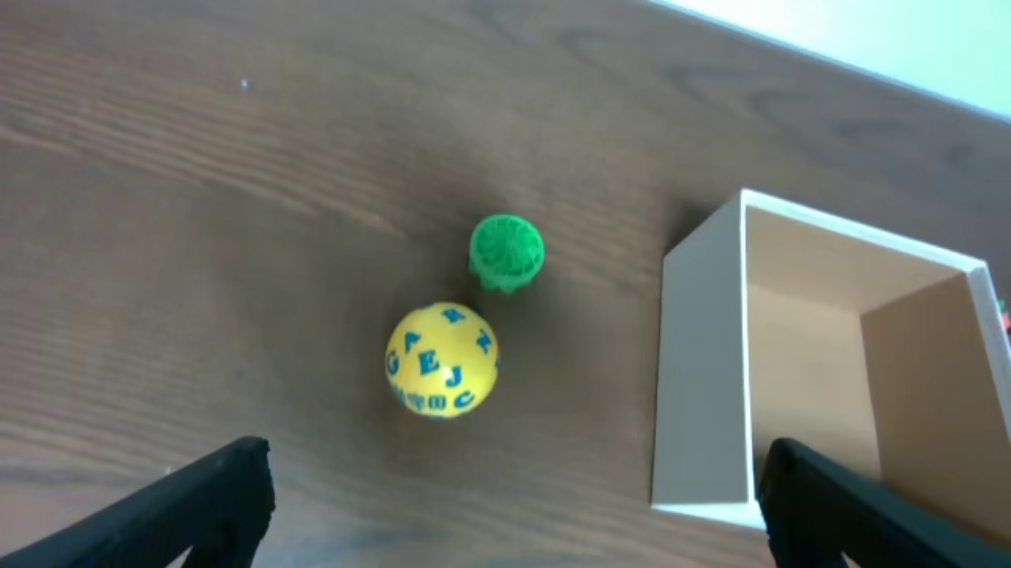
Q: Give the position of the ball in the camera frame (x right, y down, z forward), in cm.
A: (-3.4, 3.3, 27.2)
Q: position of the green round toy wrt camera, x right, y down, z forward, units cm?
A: (-0.1, -2.8, 35.0)
